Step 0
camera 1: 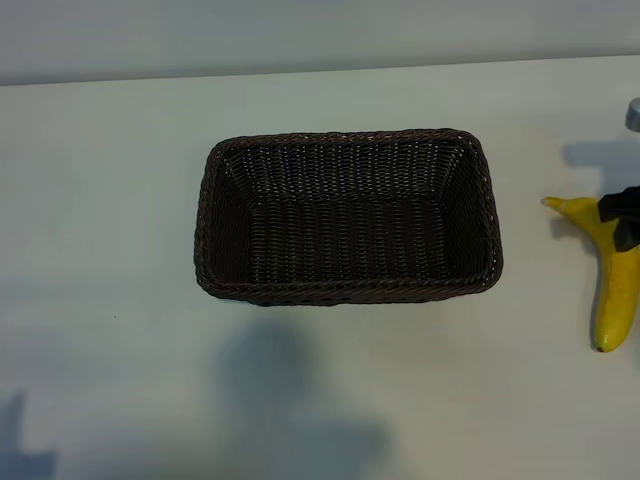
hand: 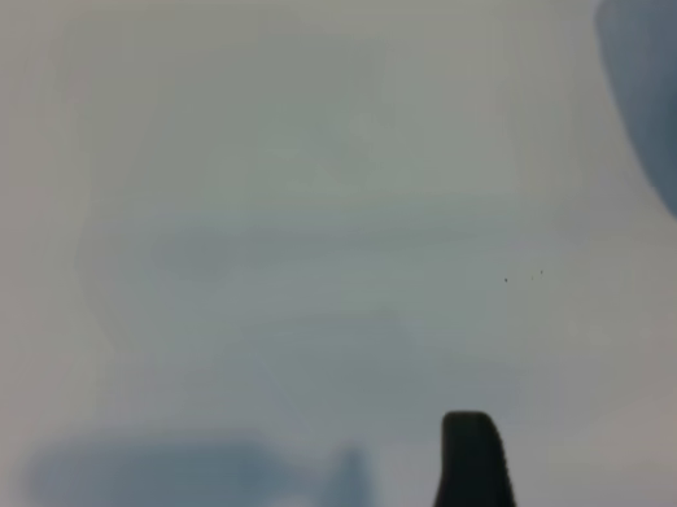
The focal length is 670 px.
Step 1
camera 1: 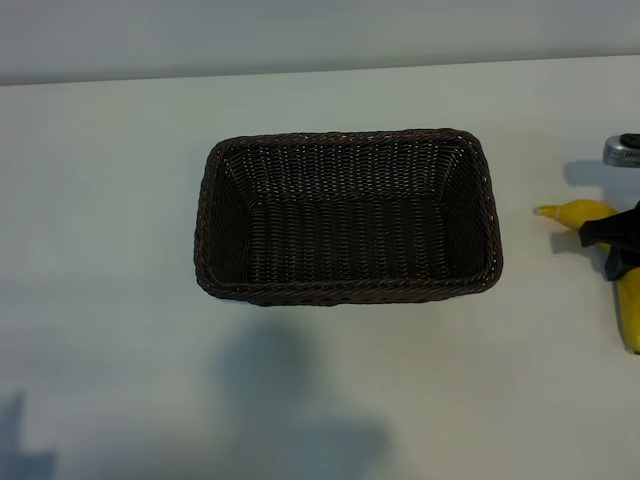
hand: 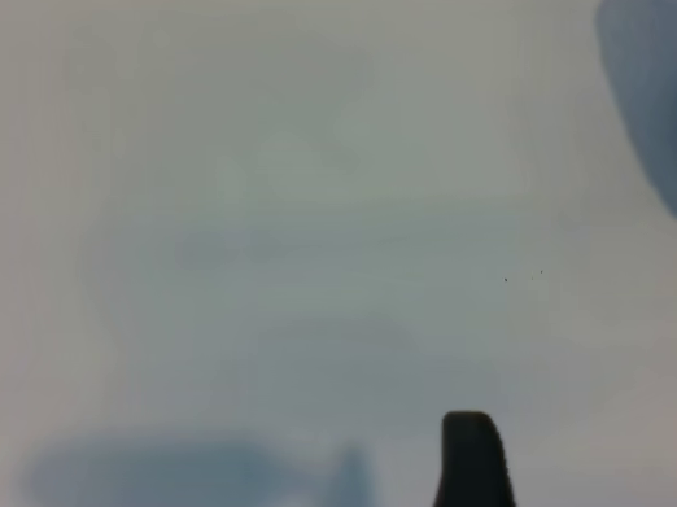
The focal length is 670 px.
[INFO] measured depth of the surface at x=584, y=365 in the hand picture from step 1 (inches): 13
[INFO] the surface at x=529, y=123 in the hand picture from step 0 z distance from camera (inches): 16
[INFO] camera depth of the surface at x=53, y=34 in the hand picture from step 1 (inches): 18
